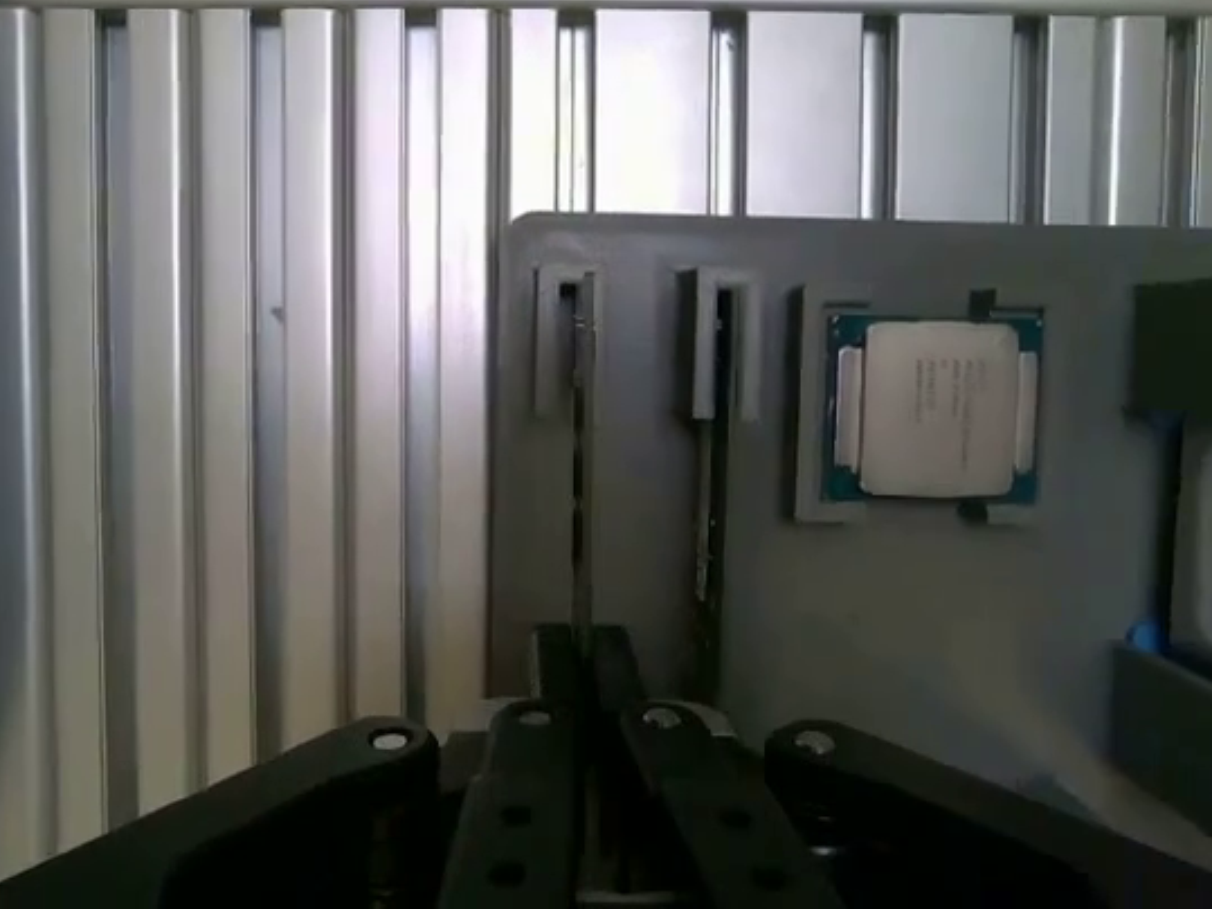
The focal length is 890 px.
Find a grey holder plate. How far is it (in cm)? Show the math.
Position in the image: (929, 628)
Opposite edges: (496, 491), (1159, 516)
Span in the image = sqrt((1159 - 496)**2 + (516 - 491)**2) = 663 px
Actual span ~ 17.1 cm
Depth = focal length * actual span / span in the image = 890 * 17.1 / 663 = 23.0 cm
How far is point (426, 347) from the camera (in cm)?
23.3
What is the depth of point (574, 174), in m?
0.232
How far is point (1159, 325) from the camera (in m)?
0.214
